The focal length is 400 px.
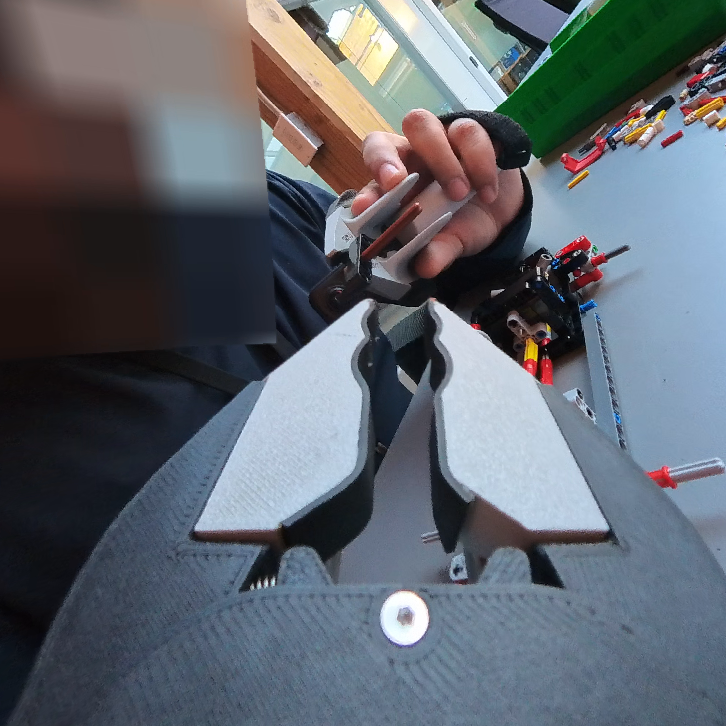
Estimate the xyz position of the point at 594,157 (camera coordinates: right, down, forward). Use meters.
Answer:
(0.253, -0.224, 0.398)

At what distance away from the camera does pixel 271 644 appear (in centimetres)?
5.1

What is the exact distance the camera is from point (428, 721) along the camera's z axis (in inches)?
1.71

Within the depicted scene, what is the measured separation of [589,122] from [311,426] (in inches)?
24.45

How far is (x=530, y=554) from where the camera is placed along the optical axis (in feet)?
0.203

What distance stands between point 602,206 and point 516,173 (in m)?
0.114

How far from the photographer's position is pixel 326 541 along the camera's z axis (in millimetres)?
72

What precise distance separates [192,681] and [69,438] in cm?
26.5

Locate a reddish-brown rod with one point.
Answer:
(390, 229)

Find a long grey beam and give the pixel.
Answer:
(607, 382)

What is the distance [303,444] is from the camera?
81 millimetres

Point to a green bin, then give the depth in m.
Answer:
[649, 36], 0.381 m

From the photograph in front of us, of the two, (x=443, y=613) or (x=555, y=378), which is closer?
(x=443, y=613)

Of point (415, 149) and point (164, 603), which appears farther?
point (415, 149)

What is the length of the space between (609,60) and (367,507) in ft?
1.925

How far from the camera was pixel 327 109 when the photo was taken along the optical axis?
98.0 cm

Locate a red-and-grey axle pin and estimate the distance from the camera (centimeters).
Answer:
(685, 472), 12.1 centimeters

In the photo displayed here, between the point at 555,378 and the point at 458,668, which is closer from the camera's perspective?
the point at 458,668

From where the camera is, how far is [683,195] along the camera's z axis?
0.240 meters

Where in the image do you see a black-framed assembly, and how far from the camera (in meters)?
(546, 304), 0.224 meters

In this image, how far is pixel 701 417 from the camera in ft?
0.473

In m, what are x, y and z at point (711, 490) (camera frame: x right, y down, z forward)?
(0.119, 0.043, 0.127)
